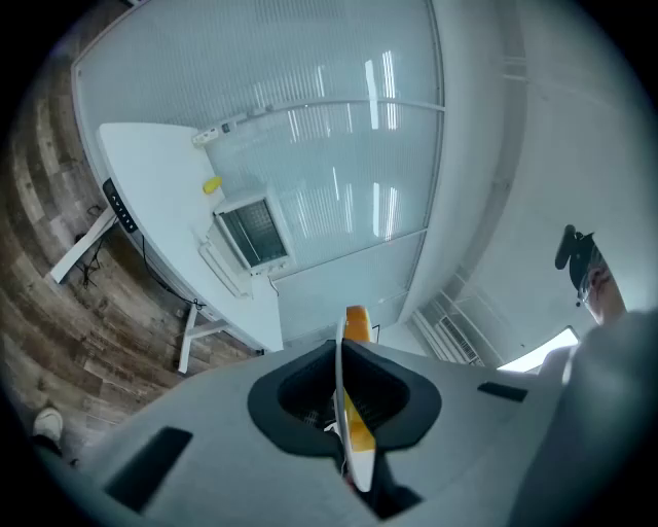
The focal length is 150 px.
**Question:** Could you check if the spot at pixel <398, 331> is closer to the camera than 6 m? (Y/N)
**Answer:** Y.

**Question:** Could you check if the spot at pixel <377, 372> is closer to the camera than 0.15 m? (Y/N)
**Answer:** Y.

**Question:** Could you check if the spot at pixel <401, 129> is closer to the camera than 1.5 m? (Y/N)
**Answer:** Y.

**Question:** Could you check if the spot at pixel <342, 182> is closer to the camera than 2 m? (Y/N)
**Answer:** Y.

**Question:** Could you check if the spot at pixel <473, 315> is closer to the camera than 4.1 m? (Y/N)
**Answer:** Y.

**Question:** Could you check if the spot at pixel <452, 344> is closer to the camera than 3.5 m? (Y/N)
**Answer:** Y.

